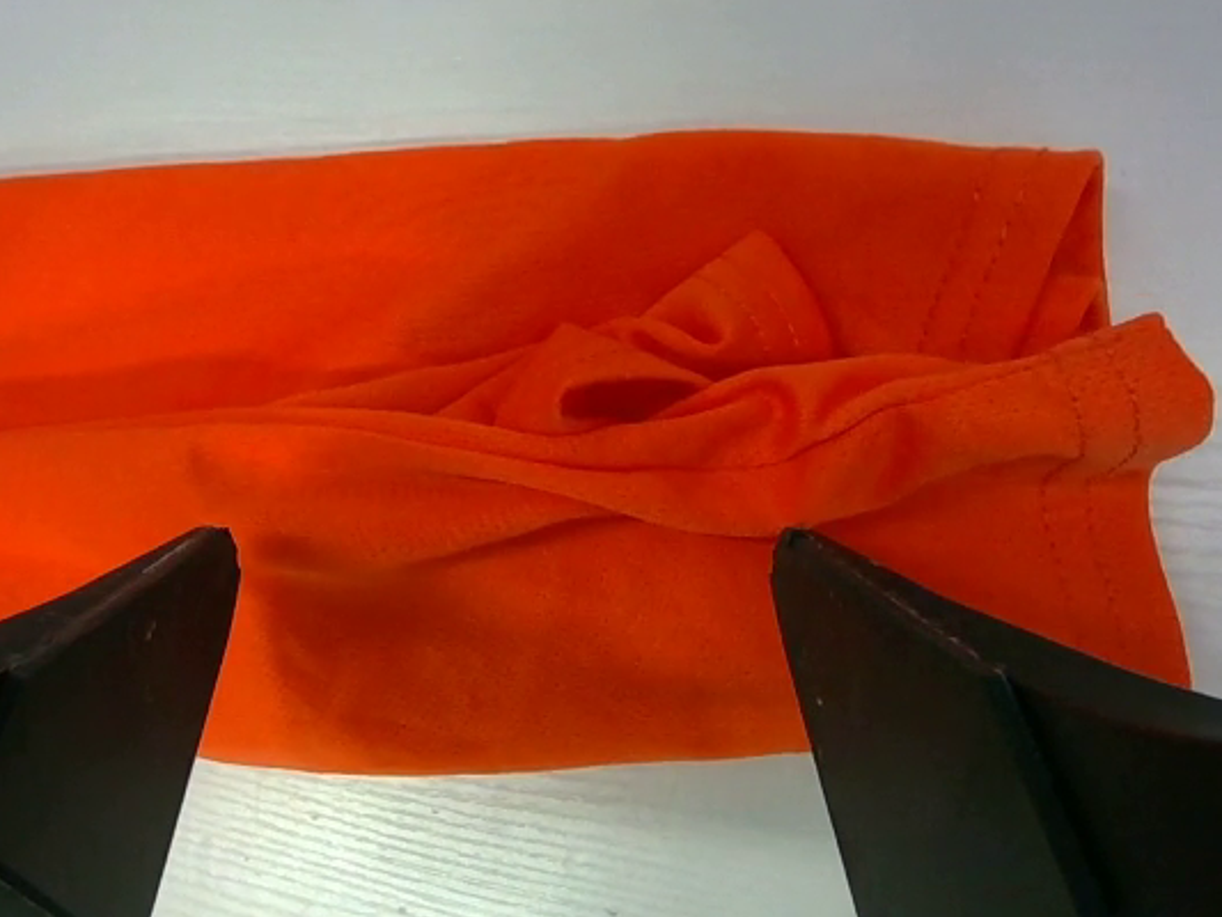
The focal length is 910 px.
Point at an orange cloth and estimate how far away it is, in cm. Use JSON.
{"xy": [503, 402], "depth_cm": 16.1}
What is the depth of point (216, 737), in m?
0.17
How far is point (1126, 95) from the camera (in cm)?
16.2
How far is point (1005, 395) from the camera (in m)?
0.13
